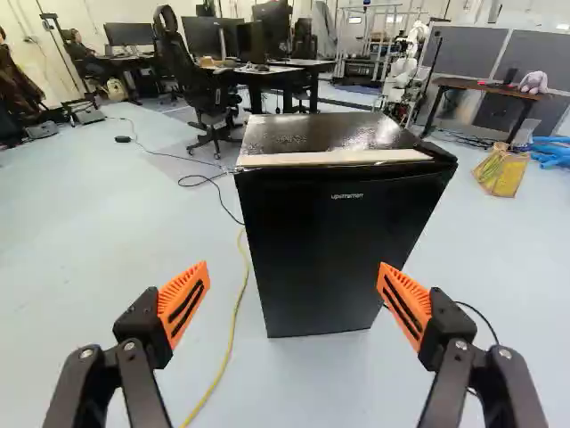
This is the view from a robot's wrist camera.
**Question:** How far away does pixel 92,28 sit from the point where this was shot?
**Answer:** 384 cm.

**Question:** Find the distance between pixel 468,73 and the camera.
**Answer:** 247 cm.

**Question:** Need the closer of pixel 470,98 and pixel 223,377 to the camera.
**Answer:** Pixel 223,377.

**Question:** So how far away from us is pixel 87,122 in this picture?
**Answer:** 334 cm.

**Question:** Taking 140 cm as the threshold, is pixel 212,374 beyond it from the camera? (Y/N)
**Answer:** N.

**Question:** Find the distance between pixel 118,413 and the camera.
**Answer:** 71 cm.

